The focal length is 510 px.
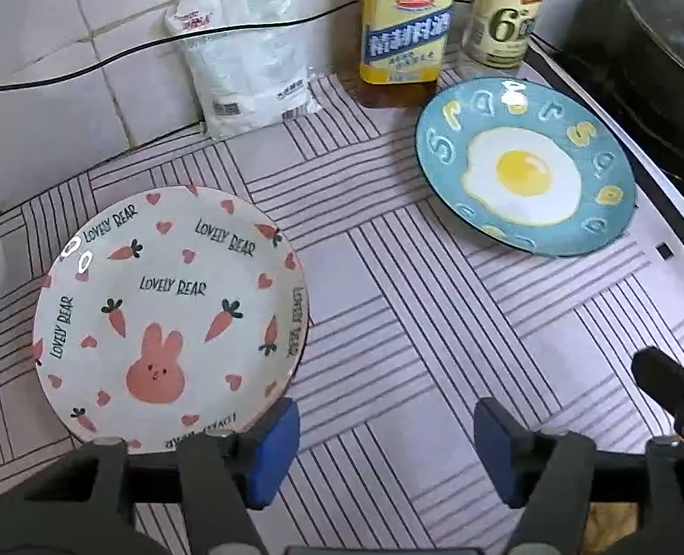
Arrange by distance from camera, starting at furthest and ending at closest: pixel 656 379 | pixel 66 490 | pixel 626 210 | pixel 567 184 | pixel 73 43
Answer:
pixel 567 184, pixel 626 210, pixel 73 43, pixel 656 379, pixel 66 490

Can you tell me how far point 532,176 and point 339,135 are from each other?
171mm

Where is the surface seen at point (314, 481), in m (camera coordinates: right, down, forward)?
(-0.019, 0.129, 0.309)

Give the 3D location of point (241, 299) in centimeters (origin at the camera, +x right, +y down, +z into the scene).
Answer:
(-6.9, 1.5, 34.8)

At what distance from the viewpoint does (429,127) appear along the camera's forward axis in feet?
1.367

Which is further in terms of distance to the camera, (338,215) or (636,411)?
(338,215)

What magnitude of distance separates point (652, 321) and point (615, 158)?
151mm

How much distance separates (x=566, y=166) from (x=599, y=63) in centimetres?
26.0

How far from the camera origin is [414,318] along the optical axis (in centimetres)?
36.1

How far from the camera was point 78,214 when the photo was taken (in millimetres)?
400

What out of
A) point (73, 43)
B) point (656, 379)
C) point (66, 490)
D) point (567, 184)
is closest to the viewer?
point (66, 490)

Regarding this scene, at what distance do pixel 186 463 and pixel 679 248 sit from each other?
0.458m

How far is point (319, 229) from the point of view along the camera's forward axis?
1.297 ft

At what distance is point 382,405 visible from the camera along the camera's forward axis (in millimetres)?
333

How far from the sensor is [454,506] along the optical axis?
11.85 inches

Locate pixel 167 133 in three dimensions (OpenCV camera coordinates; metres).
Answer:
(-0.165, -0.135, 0.450)

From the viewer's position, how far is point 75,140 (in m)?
0.398

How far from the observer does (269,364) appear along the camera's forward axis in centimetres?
31.9

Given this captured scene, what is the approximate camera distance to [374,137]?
43.9 cm

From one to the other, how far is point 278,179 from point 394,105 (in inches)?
5.18

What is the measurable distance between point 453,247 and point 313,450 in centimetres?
18.5

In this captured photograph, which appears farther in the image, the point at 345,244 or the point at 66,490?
the point at 345,244

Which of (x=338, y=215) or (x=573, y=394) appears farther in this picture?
(x=338, y=215)
